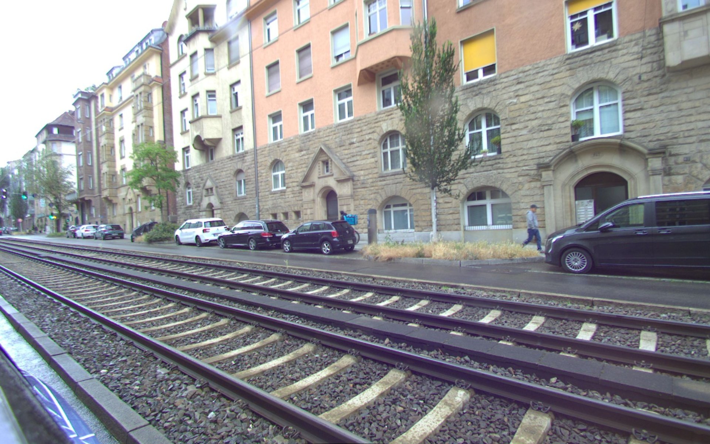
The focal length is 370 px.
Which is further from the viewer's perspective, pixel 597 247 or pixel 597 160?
pixel 597 160

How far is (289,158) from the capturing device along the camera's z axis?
939 inches

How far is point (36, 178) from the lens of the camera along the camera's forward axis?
153ft

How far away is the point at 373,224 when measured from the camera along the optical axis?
16.6m

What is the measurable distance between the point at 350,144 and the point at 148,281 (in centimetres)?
1327

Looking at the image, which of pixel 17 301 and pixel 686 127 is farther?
pixel 686 127

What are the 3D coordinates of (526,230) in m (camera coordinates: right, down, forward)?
(6.14, 0.34, 12.83)

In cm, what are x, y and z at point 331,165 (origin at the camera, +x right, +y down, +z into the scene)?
(-103, -310, 2127)

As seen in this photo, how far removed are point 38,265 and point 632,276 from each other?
20432 millimetres

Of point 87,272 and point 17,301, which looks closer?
point 17,301

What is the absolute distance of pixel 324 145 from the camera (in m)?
21.7

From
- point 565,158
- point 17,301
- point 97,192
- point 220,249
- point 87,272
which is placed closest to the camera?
point 17,301

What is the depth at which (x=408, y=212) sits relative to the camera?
18.7 m

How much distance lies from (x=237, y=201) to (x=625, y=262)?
80.2 ft

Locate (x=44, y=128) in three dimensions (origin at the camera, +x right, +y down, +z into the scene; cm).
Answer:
(-5686, -1668, 6891)

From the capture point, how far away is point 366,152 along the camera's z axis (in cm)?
1969

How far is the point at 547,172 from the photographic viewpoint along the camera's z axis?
13821 millimetres

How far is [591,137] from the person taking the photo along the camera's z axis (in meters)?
13.4

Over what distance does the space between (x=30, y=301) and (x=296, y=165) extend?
1678 centimetres

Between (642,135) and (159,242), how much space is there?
27.9m

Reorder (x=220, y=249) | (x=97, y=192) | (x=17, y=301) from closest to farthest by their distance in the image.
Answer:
1. (x=17, y=301)
2. (x=220, y=249)
3. (x=97, y=192)

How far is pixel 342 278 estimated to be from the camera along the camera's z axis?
924 cm

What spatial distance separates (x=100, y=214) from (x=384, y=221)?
4659 cm
